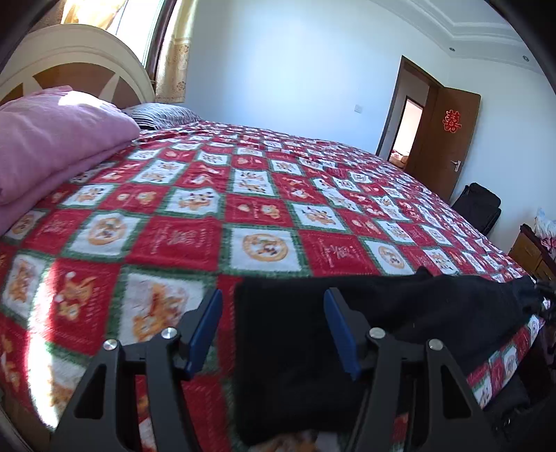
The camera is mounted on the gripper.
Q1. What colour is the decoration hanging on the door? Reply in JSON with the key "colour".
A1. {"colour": "red"}

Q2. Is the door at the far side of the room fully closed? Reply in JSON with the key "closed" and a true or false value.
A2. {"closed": false}

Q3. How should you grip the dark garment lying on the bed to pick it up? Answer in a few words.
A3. Pinch a raised fabric fold

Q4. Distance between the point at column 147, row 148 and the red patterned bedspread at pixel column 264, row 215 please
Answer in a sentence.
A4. They're about 449 millimeters apart.

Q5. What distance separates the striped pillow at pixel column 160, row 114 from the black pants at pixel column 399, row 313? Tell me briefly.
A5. Estimated: 1158 millimeters.

